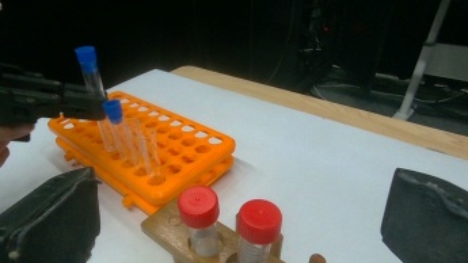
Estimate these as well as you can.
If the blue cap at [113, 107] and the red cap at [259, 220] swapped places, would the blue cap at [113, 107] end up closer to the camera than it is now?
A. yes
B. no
A. yes
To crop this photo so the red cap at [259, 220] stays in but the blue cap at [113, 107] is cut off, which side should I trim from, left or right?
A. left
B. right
A. left
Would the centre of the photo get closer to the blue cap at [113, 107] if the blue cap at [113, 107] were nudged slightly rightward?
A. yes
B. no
A. yes
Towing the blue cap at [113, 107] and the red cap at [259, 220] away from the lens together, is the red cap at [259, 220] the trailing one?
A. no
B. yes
B. yes
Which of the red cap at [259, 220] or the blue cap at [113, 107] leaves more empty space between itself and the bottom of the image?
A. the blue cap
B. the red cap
A. the blue cap
